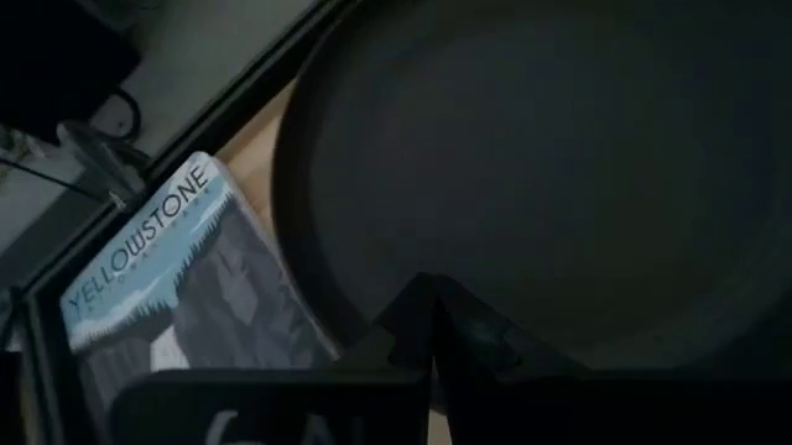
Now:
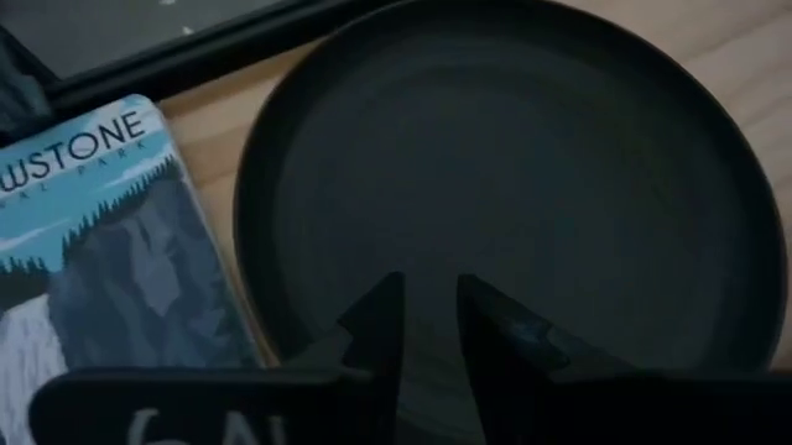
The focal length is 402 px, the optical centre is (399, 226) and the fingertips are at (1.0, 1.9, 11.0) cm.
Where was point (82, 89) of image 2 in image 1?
[161, 162]
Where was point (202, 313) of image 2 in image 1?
[275, 316]
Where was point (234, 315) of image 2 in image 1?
[301, 313]
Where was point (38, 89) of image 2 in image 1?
[136, 173]
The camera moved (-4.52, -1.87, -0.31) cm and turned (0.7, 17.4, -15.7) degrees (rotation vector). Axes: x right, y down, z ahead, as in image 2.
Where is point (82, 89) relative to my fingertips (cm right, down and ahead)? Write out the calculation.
Same point in image 1: (161, 162)
Lens distortion: small
Corrected for the turn = (161, 162) rotated by (-0.7, -17.4, 15.7) degrees = (-8, 52)
Shift in x = -8 − 82 = -90 px
Pixels from centre = -8 − 399 = -407 px
Depth = (focal length × move right − pixels from centre × move ahead) / shift = (402 × (-4.52) − (-407) × (-0.31)) / (-90) = (-1817.04 − 126.17) / (-90) = -1943.21 / (-90) = 21.6 cm
Right of the camera ≈ -17.3 cm
Down from the camera ≈ -7.5 cm
Offset = (right, down, depth) − fingertips = (-17.3, -7.5, 21.6) − (1.0, 1.9, 11.0) = (-18.3, -9.4, 10.6) cm
Is that point where the fingertips would close? no
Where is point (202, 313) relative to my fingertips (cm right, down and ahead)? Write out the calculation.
Same point in image 1: (275, 316)
Lens distortion: small
Corrected for the turn = (275, 316) rotated by (-0.7, -17.4, 15.7) degrees = (97, 275)
Shift in x = 97 − 202 = -105 px
Pixels from centre = 97 − 399 = -302 px
Depth = (focal length × move right − pixels from centre × move ahead) / shift = (402 × (-4.52) − (-302) × (-0.31)) / (-105) = (-1817.04 − 93.62) / (-105) = -1910.66 / (-105) = 18.2 cm
Right of the camera = (x − centre x) × depth / focal length = (202 − 399) × 18.2 / 402 = -8.9 cm
Down from the camera = (y − centre y) × depth / focal length = (313 − 226) × 18.2 / 402 = 3.9 cm
Offset = (right, down, depth) − fingertips = (-8.9, 3.9, 18.2) − (1.0, 1.9, 11.0) = (-9.9, 2.0, 7.2) cm
Is that point where the fingertips would close? no
